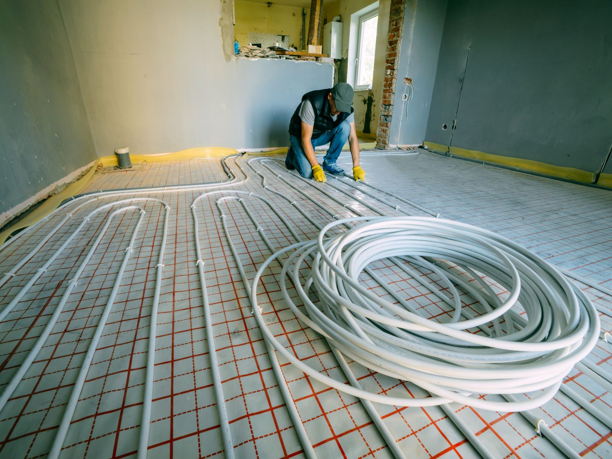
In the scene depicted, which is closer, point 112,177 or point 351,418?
point 351,418

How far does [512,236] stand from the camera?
198 cm

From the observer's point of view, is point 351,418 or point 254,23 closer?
point 351,418

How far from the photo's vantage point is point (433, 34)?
15.3ft

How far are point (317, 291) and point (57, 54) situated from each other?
371 cm

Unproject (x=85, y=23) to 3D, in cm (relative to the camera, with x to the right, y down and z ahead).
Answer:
(-255, -237, 323)

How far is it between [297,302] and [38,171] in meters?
2.60

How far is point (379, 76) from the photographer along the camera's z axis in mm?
5073

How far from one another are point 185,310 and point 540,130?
177 inches

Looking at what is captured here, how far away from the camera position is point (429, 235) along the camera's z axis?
159cm

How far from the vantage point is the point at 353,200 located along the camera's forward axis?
2.55m

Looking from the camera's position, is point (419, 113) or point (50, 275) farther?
point (419, 113)

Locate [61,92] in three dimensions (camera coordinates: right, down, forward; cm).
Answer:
(-252, -140, 286)

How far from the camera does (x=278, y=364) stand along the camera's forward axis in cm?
99

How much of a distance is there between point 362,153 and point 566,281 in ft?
12.2

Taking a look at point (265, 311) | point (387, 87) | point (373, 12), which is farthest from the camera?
point (373, 12)

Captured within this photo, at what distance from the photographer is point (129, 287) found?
135cm

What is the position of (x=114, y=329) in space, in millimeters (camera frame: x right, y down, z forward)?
(-754, 392, 1101)

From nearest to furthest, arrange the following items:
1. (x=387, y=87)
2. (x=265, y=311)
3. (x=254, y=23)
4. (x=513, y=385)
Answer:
(x=513, y=385), (x=265, y=311), (x=387, y=87), (x=254, y=23)

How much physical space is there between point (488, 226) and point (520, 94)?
278cm

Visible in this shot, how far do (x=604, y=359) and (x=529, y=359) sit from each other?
0.43m

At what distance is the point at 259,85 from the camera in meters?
4.19

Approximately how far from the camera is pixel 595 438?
2.71 feet
